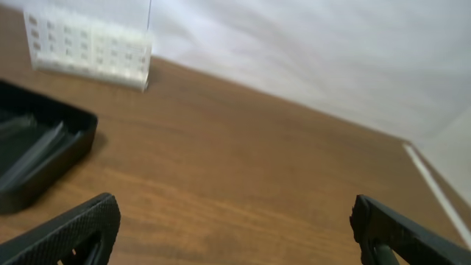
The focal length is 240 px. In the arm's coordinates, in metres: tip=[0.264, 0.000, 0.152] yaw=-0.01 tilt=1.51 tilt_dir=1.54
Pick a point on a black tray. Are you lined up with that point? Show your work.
Black tray: at (22, 102)
Spot straight below the gripper: below the image
Error right in the image ~ -0.245 m
Error up in the image ~ 0.206 m
Image right, in the arm's axes = (cos(yaw), sin(yaw)) = (cos(-0.01), sin(-0.01)) = (1.000, -0.010)
Image up, in the arm's axes = (-sin(yaw), cos(yaw)) = (0.010, 1.000)
Move = error right * image right + error up * image up = -0.245 * (1.000, -0.010) + 0.206 * (0.010, 1.000) = (-0.243, 0.208) m
Goal = tip + move = (0.264, 0.000) + (-0.243, 0.208) = (0.021, 0.208) m
Distance to move = sqrt((-0.243)**2 + 0.208**2) = 0.320 m
Lined up (within 0.02 m)? 0.320 >= 0.02, so no
